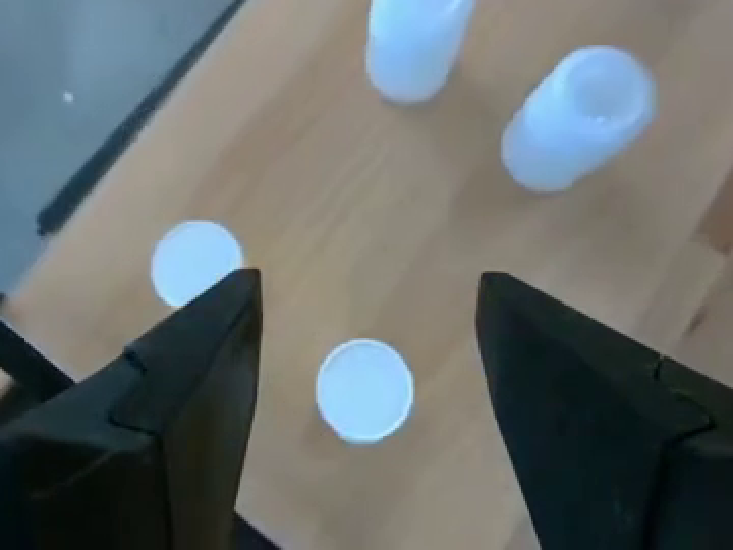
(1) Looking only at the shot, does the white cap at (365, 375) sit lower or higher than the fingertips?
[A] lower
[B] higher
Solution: [A]
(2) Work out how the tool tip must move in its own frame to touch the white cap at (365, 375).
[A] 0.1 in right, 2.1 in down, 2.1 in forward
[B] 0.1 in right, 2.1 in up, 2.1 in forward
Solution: [A]
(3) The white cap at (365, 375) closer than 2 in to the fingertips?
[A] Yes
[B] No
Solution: [B]
